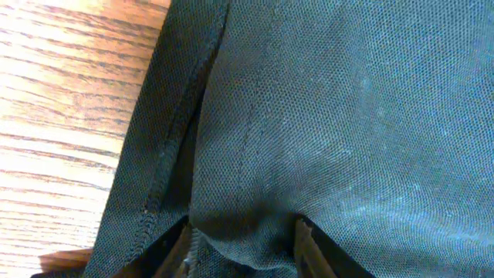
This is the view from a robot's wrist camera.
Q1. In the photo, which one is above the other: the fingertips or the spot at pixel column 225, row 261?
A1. the fingertips

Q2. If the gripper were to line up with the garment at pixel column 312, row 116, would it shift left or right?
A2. right

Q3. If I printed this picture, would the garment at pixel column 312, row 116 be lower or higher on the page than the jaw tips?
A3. higher

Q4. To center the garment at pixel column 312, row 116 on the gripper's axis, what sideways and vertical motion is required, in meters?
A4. 0.023 right, 0.042 up

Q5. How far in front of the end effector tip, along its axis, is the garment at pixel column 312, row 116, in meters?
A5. 0.010

